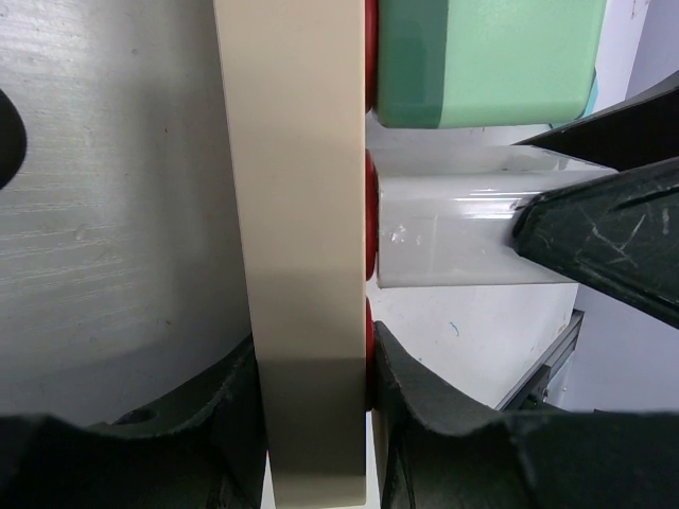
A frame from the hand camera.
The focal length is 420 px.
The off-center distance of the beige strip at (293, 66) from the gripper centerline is two millimetres to the left.
